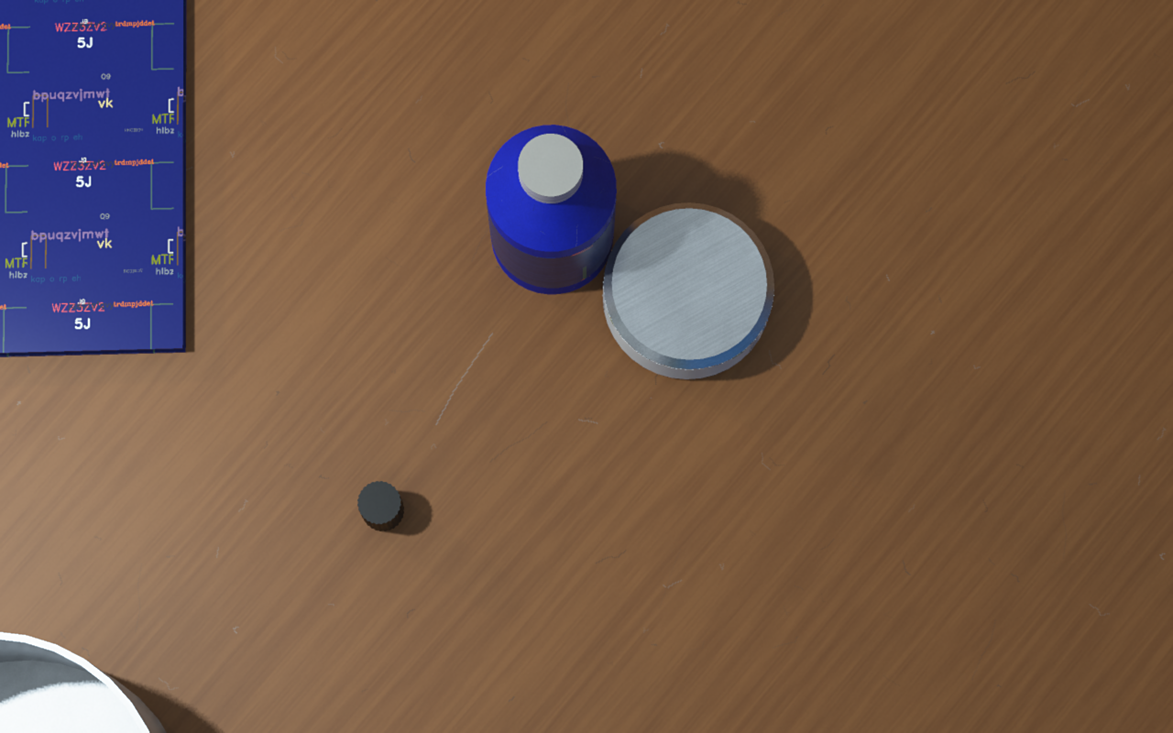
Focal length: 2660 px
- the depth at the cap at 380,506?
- about 1.31 m
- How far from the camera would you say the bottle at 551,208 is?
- about 1.24 m
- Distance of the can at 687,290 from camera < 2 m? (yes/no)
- yes
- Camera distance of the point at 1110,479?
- about 1.34 m
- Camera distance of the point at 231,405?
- about 1.34 m
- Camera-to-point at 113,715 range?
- about 1.31 m
